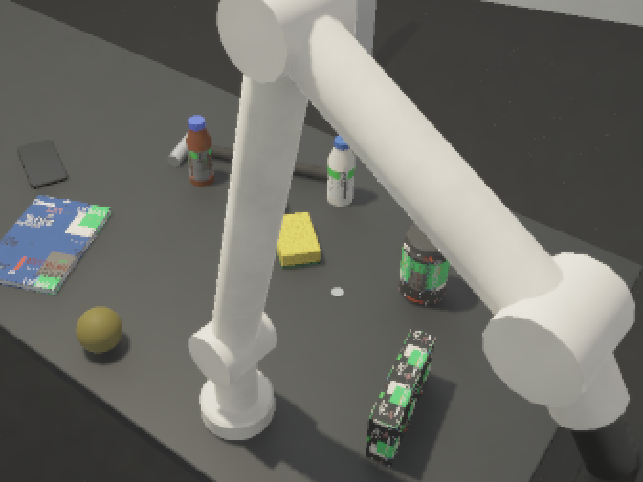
Looking at this photo, would you say the point at x=498, y=232 is nearer to the camera than the jar near x=421, y=268? Format: JSON -> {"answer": true}
Please tell me the depth of the bottle near x=341, y=175 as seen from the camera. (Unit: centimetres) Format: JSON -> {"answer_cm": 134}
What is the distance between the camera and the ball near x=98, y=329 (centimetres)? Format: JSON -> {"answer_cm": 108}
